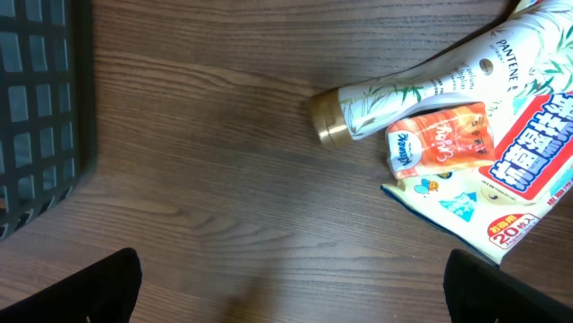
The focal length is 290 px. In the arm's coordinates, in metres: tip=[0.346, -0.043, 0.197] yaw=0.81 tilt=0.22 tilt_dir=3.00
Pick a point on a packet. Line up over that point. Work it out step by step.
Packet: at (440, 142)
Going straight down, the gripper lands at: (312, 140)
Error right in the picture ≈ 0.106 m
Error up in the picture ≈ 0.011 m
Picture right, in the arm's axes = (cos(yaw), sin(yaw)) = (cos(0.81), sin(0.81)) = (0.689, 0.724)
Picture up, in the arm's axes = (-sin(yaw), cos(yaw)) = (-0.724, 0.689)
Move = error right * picture right + error up * picture up = 0.106 * (0.689, 0.724) + 0.011 * (-0.724, 0.689) = (0.065, 0.084) m
Goal = tip + move = (0.346, -0.043) + (0.065, 0.084) = (0.411, 0.041) m
Length of the move = sqrt(0.065^2 + 0.084^2) = 0.106 m
Lined up before the move (within 0.02 m)? 0.106 >= 0.02, so no
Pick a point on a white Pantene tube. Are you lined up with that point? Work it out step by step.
White Pantene tube: at (512, 64)
Going straight down, the gripper lands at: (312, 140)
Error right in the picture ≈ 0.139 m
Error up in the picture ≈ 0.070 m
Picture right, in the arm's axes = (cos(yaw), sin(yaw)) = (cos(0.81), sin(0.81)) = (0.689, 0.724)
Picture up, in the arm's axes = (-sin(yaw), cos(yaw)) = (-0.724, 0.689)
Move = error right * picture right + error up * picture up = 0.139 * (0.689, 0.724) + 0.070 * (-0.724, 0.689) = (0.045, 0.149) m
Goal = tip + move = (0.346, -0.043) + (0.045, 0.149) = (0.391, 0.106) m
Length of the move = sqrt(0.045^2 + 0.149^2) = 0.156 m
Lined up (within 0.02 m)? 0.156 >= 0.02, so no
